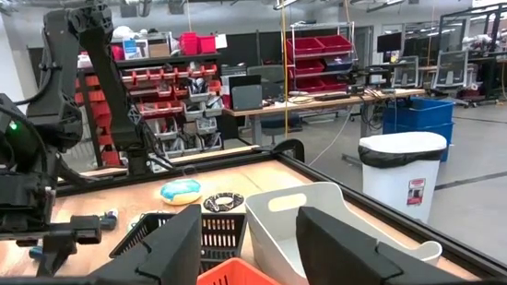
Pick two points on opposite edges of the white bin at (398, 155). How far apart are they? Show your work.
Real size ~ 44.2 cm
Opposite edges: (361, 160), (436, 179)
Size in pixels = sqrt((436 - 361)**2 + (179 - 160)**2) = 77 px
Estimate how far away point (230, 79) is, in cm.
222.2
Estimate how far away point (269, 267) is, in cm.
33.8
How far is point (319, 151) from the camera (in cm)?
326.7
